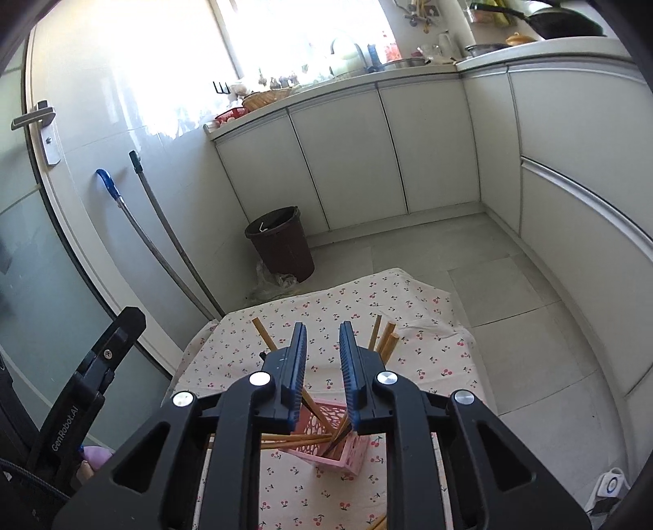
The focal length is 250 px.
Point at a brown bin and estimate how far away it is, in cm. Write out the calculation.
Position in the image: (277, 236)
Endpoints: (259, 253), (306, 240)
Size in the image = sqrt((306 - 259)**2 + (253 - 240)**2) = 49 px
Physical size ~ 21.3 cm
Distance = focal length * physical size / size in the image = 250 * 21.3 / 49 = 108.7 cm
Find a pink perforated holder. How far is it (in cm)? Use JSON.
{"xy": [347, 457], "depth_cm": 20.5}
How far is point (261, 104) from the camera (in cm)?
100.4
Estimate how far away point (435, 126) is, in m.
0.90
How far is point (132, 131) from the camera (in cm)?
56.9
